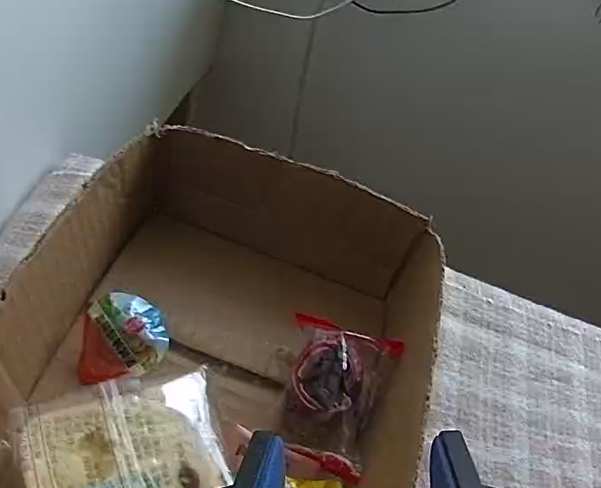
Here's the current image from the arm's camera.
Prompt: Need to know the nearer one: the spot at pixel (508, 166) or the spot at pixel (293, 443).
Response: spot at pixel (293, 443)

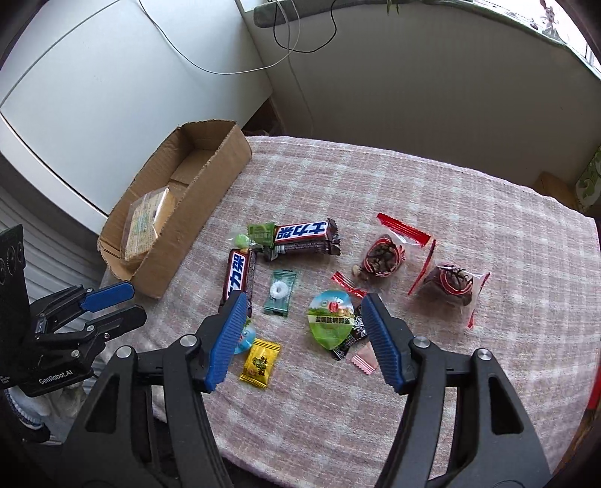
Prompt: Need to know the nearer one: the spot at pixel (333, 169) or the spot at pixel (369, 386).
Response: spot at pixel (369, 386)

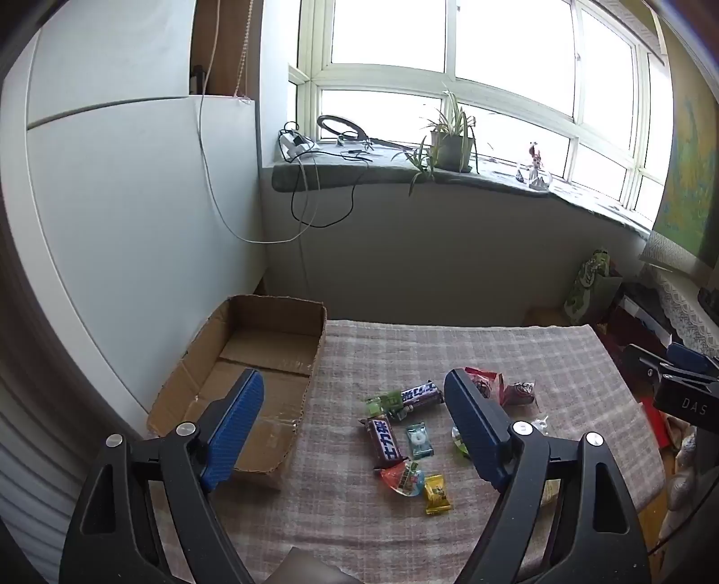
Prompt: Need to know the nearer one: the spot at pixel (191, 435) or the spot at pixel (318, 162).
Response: spot at pixel (191, 435)

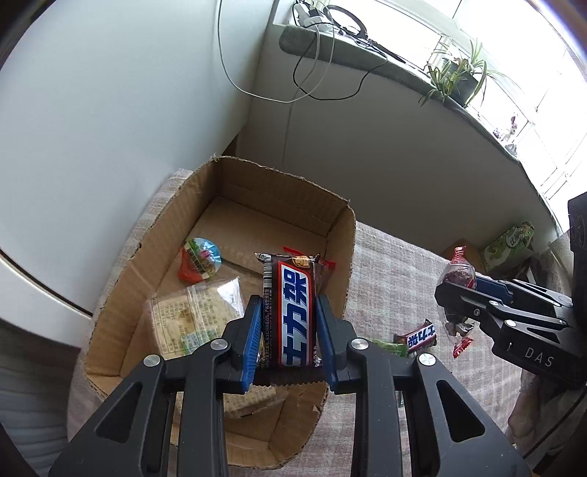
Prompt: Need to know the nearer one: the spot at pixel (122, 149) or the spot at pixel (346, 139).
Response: spot at pixel (122, 149)

